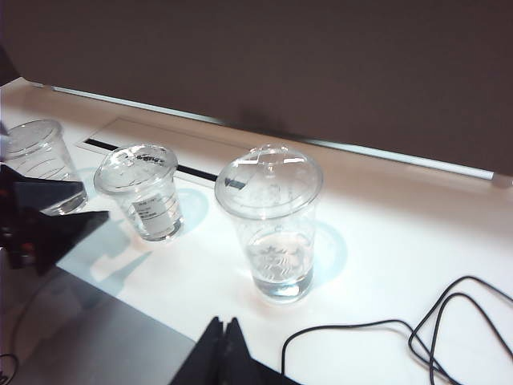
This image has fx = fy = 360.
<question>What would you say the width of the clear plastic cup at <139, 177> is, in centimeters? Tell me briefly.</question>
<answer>It measures about 7.6 cm.</answer>
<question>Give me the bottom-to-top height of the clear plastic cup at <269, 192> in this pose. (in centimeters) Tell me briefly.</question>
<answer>It stands 15.1 cm high.</answer>
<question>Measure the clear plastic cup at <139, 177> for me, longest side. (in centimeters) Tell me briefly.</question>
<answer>11.8 cm end to end.</answer>
